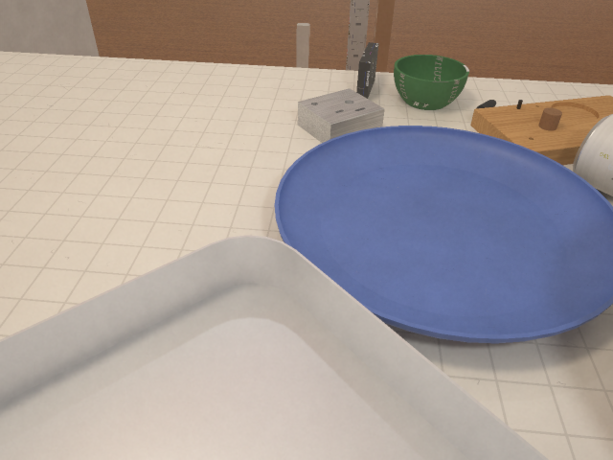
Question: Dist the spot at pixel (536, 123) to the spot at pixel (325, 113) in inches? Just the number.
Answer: 9

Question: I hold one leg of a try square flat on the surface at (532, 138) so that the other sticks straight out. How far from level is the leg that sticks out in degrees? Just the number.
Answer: 90

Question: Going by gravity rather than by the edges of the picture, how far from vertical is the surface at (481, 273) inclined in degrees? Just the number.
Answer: 90

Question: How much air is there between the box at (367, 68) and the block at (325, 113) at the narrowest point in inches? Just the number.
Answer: 1

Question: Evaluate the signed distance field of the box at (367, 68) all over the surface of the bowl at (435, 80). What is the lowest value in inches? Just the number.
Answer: 1

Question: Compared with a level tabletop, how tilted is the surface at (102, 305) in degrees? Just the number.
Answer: 90

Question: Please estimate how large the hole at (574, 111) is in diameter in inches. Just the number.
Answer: 2

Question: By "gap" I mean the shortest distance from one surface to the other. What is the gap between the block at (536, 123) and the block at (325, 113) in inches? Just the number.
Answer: 4

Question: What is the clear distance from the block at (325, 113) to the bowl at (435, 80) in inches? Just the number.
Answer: 2

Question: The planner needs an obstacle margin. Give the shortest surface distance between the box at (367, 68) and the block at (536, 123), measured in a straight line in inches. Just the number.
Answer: 5

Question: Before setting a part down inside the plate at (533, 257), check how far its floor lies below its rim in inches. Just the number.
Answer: 1

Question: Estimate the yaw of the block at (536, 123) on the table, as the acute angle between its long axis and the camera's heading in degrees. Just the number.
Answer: 75

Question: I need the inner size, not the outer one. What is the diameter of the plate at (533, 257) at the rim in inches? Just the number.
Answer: 10

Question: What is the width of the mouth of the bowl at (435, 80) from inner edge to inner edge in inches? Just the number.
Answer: 3

